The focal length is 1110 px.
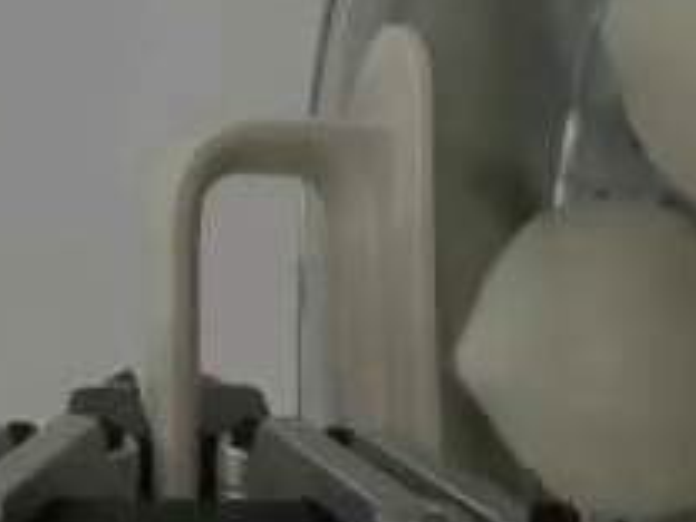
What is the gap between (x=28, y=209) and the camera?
490mm

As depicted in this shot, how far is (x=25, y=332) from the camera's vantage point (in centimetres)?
49.2

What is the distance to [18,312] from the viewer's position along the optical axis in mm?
491

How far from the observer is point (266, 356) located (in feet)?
1.752

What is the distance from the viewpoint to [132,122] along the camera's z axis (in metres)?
0.503
